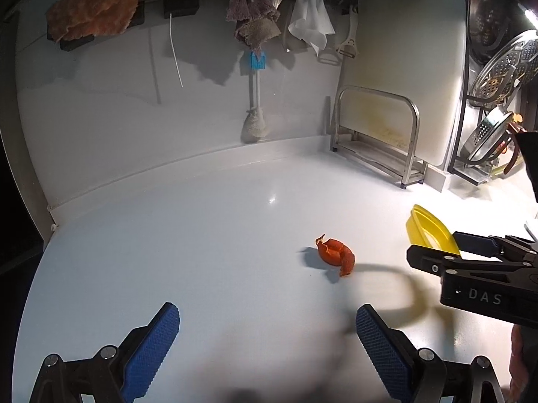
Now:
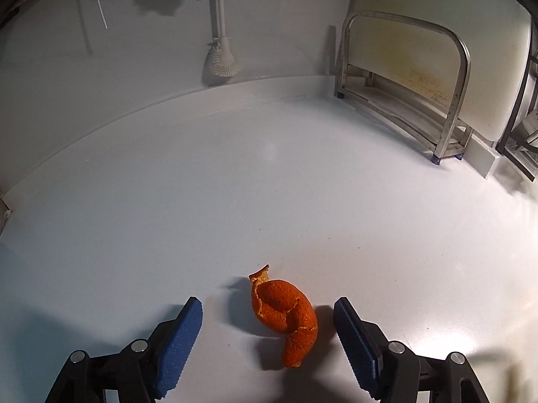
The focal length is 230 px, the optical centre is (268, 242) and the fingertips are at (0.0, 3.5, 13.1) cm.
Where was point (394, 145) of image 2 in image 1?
[374, 180]
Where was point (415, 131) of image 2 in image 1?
[388, 169]
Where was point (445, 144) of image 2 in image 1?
[408, 174]
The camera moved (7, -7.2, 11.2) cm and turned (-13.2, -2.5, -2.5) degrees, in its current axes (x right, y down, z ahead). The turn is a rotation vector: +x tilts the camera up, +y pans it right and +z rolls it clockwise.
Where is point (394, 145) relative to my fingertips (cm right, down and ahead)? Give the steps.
In image 1: (374, 180)
Lens distortion: too large to triangulate
Depth ≈ 23.1 cm
Right of the camera ≈ 15.3 cm
Down from the camera ≈ -11.8 cm
From the fingertips = (right, down, depth) − fingertips = (15.3, -11.8, 23.1) − (0.0, 3.5, 13.1) = (15.3, -15.3, 10.0) cm
Between the fingers? no
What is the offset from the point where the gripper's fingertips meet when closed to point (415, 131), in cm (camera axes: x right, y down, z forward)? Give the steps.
In image 1: (388, 169)
Lens distortion: too large to triangulate
Depth ≈ 22.0 cm
Right of the camera ≈ 18.5 cm
Down from the camera ≈ -13.9 cm
From the fingertips = (right, down, depth) − fingertips = (18.5, -13.9, 22.0) − (0.0, 3.5, 13.1) = (18.5, -17.4, 8.9) cm
Between the fingers? no
